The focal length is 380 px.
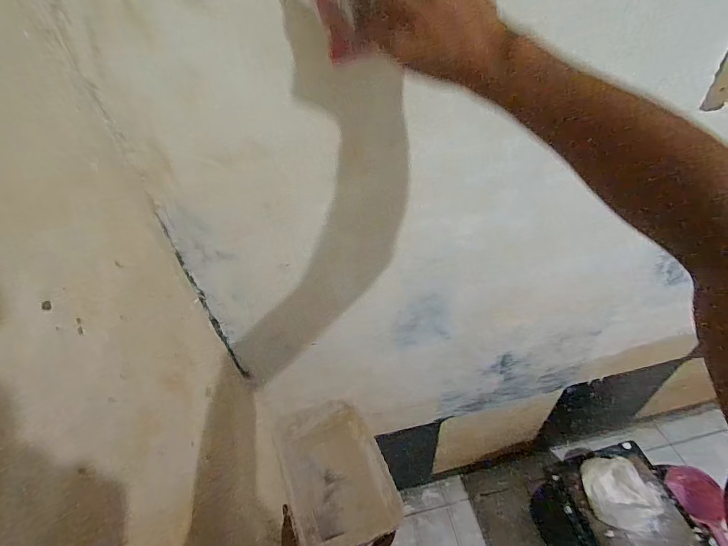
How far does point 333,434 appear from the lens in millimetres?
513

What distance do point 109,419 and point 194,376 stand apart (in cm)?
18.3

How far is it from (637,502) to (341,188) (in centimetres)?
105.9

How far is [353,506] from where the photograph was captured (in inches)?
17.77

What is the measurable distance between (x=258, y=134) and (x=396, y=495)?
432 mm

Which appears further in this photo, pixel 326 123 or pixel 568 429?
pixel 568 429

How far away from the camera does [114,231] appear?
36.8cm

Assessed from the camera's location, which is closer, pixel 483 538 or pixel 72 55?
pixel 72 55

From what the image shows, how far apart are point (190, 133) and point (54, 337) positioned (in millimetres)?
234

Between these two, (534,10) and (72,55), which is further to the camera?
(534,10)

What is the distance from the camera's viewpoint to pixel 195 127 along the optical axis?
15.65 inches

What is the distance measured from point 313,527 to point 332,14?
52.0 cm

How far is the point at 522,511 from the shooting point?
1.26 m

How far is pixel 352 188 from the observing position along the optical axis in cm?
48.3

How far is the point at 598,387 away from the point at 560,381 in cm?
24.9

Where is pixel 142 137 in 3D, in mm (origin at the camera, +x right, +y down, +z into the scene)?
(-226, -139, 393)

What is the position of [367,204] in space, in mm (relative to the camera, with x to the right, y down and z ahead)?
(5, -91, 503)

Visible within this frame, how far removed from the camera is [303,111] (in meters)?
0.41

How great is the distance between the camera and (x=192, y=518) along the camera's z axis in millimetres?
417

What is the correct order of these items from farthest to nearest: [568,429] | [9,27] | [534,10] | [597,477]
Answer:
[568,429] → [597,477] → [534,10] → [9,27]

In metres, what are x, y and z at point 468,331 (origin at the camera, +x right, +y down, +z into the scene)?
(0.209, 0.116, 0.760)

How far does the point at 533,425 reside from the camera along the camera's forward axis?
1250 mm

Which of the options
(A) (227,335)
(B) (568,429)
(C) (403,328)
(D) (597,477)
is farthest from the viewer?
(B) (568,429)
